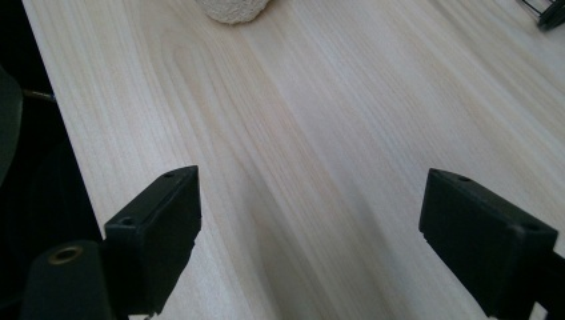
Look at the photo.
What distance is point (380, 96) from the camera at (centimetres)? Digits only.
14.5
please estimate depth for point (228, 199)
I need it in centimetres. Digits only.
13.8
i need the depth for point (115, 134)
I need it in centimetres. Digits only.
15.1
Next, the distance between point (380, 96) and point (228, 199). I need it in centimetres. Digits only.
9.1
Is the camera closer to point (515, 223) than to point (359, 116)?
Yes.
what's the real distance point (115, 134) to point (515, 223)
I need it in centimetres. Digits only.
16.7
